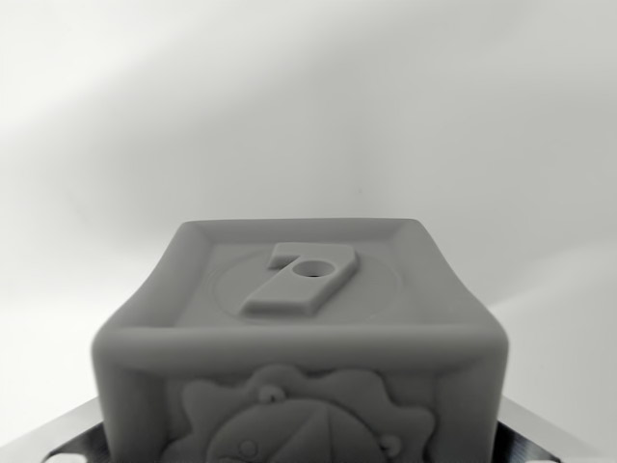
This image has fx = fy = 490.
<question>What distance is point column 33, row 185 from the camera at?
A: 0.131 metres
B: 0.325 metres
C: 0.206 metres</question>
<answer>A</answer>
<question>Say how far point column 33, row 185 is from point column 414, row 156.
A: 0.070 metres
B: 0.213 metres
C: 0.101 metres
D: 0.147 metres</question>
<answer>C</answer>
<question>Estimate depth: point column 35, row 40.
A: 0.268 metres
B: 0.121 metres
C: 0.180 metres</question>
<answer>B</answer>
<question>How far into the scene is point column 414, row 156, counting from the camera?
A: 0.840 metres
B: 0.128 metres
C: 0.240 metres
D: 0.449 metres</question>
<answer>B</answer>
